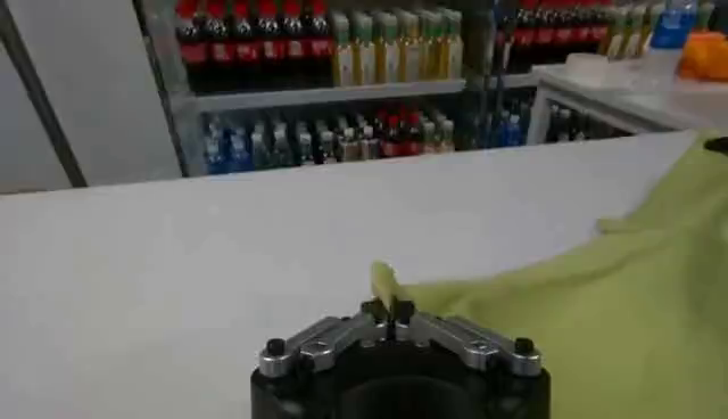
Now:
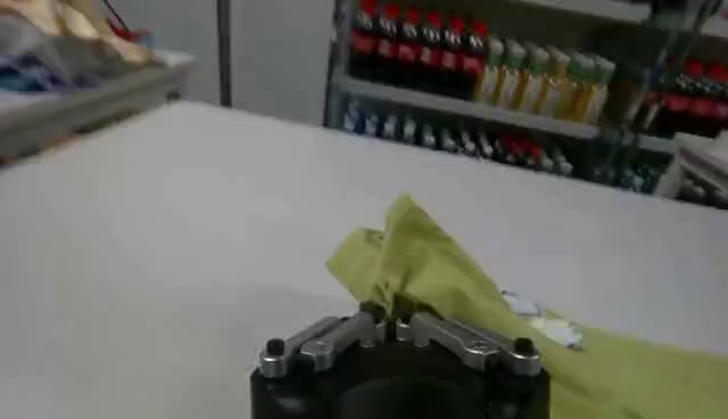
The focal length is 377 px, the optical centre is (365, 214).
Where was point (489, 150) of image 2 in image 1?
[370, 130]
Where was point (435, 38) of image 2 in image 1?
[272, 28]
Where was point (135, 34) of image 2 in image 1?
out of view
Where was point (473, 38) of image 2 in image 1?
[315, 18]
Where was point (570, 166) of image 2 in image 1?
[451, 123]
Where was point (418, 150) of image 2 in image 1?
[266, 174]
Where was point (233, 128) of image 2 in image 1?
out of view
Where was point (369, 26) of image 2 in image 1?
[193, 33]
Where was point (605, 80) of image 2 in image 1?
[456, 30]
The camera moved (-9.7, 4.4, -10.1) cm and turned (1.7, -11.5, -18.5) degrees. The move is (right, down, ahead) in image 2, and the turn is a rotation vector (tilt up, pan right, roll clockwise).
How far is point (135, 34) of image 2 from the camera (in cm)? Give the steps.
In image 1: out of view, so can't triangulate
Estimated depth ≈ 93.2 cm
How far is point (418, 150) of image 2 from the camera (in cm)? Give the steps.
In image 1: (266, 174)
Lens distortion: small
Corrected for the turn = (266, 174) rotated by (-1.7, 11.5, 18.5) degrees = (358, 170)
Disparity in x = 358 − 418 = -60 px
Pixels from centre = 358 − 365 = -7 px
Depth = (focal length × move right − pixels from centre × move ahead) / disparity = (377 × (-9.7) − (-7) × (-10.1)) / (-60) = (-3656.9 − 70.7) / (-60) = -3727.6 / (-60) = 62.1 cm
